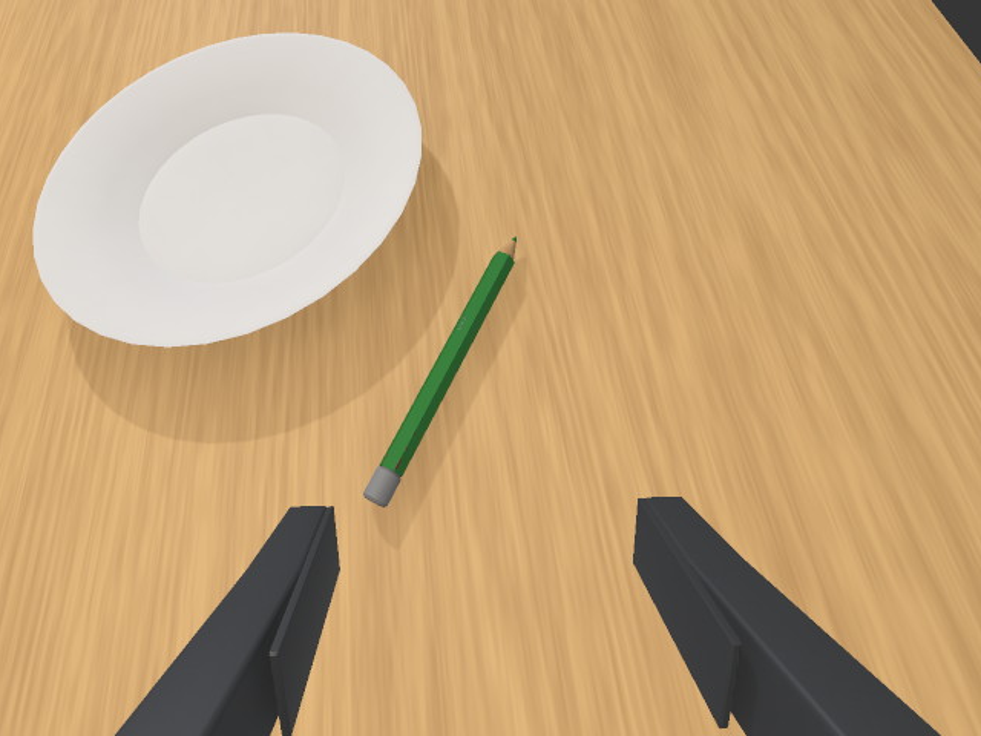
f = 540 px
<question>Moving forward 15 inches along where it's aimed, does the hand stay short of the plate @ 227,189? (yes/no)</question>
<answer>no</answer>
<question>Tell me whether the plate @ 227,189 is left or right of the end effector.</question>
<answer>left</answer>
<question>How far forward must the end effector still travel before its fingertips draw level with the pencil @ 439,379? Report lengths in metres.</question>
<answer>0.088 metres</answer>
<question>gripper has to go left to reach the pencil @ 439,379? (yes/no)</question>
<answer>yes</answer>
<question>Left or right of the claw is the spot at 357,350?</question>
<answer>left</answer>
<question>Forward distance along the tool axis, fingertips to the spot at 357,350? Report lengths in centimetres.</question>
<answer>11.0 centimetres</answer>
